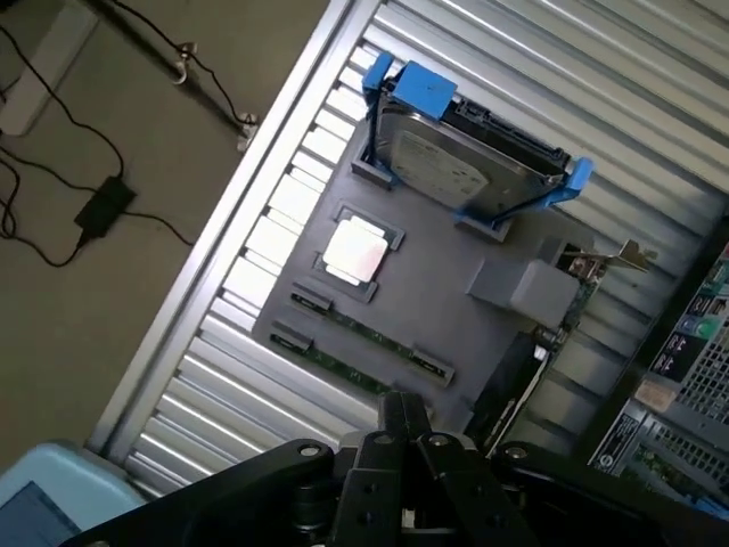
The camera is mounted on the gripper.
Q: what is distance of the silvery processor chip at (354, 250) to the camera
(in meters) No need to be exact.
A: Approximately 0.35 m.
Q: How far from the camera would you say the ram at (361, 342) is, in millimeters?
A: Approximately 370 mm.
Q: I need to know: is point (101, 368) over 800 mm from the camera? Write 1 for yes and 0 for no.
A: 1
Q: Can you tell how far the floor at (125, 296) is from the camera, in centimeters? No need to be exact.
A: Approximately 125 cm.
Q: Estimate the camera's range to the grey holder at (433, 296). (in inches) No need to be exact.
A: Approximately 14 in.
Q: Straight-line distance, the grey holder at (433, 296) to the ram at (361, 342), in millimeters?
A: Approximately 70 mm.
